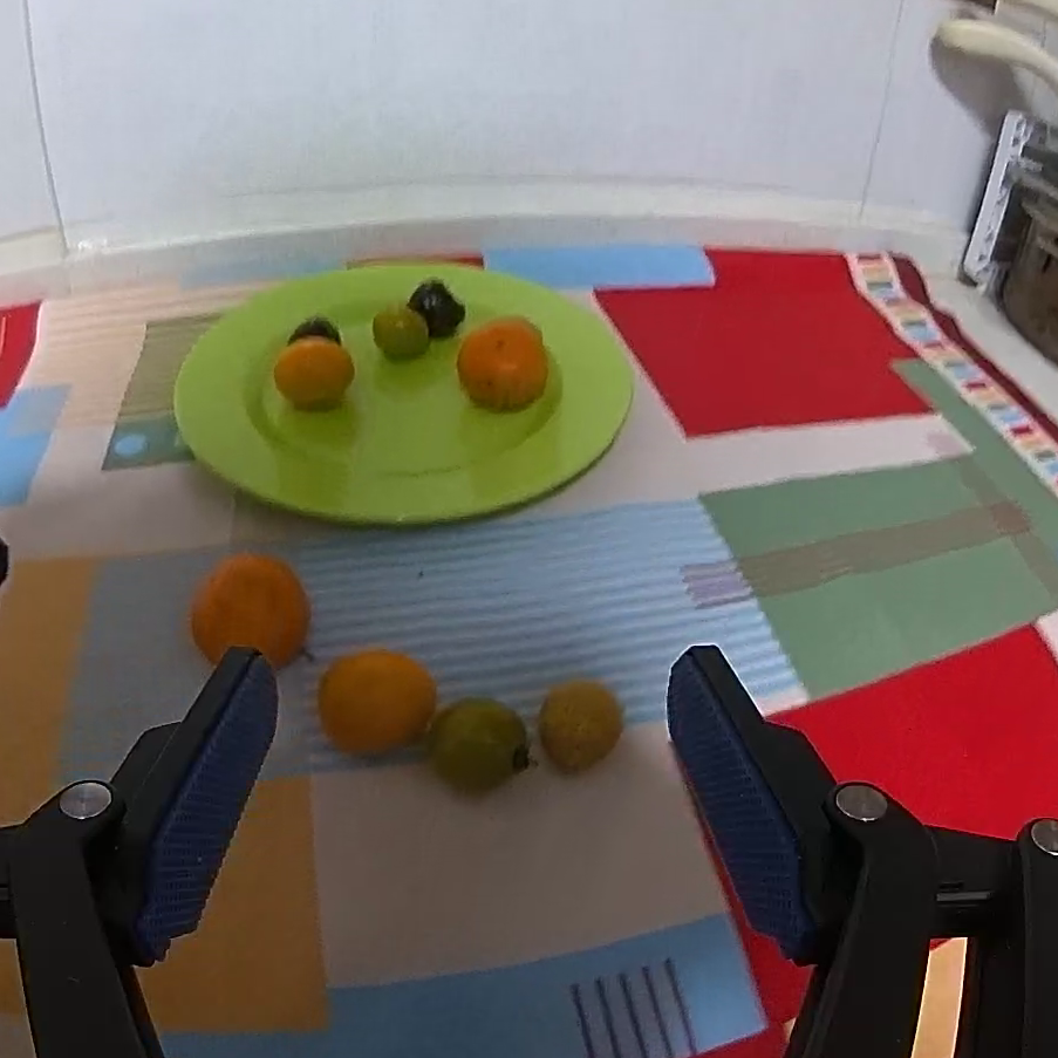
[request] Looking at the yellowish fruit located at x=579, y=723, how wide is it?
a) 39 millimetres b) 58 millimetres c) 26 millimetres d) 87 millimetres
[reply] c) 26 millimetres
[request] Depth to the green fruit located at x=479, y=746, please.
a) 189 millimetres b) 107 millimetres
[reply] a) 189 millimetres
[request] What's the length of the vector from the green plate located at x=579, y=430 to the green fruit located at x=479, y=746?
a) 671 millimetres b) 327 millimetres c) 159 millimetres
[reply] c) 159 millimetres
